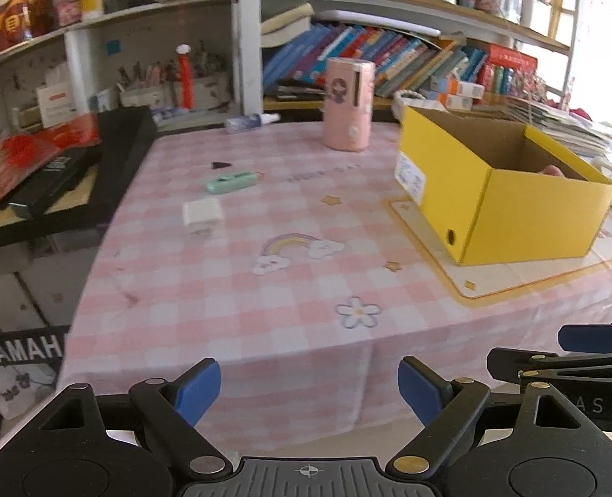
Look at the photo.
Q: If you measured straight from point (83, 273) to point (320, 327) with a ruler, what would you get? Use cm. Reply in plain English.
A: The estimated distance from point (320, 327) to point (83, 273) is 95.2 centimeters.
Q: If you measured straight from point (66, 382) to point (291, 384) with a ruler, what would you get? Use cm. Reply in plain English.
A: The estimated distance from point (291, 384) to point (66, 382) is 20.4 centimeters.
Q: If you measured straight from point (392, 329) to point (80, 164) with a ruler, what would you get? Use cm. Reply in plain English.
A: The estimated distance from point (80, 164) to point (392, 329) is 53.4 centimeters.
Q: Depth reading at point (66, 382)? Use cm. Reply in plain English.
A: The depth of point (66, 382) is 23.4 centimeters.
